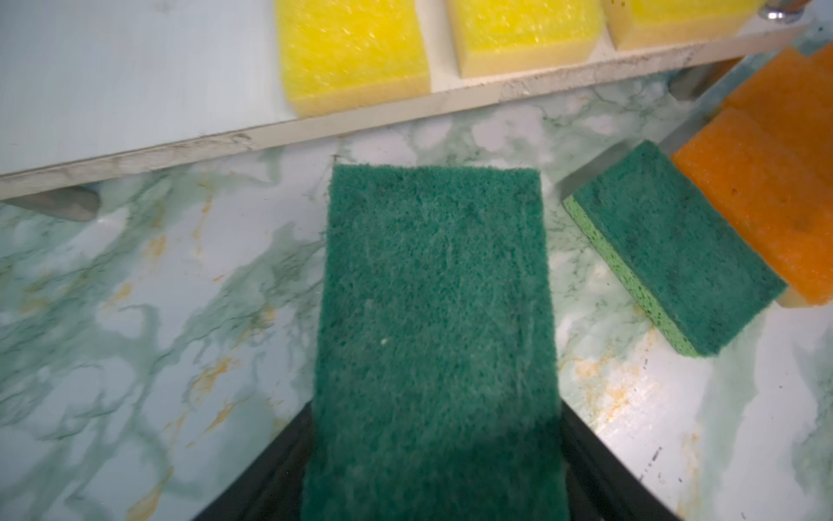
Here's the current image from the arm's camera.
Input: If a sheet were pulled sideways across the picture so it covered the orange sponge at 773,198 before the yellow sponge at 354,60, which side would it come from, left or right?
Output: Right
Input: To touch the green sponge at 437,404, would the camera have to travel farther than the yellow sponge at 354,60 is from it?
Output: No
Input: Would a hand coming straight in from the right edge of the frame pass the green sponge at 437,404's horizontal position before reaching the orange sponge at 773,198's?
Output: No
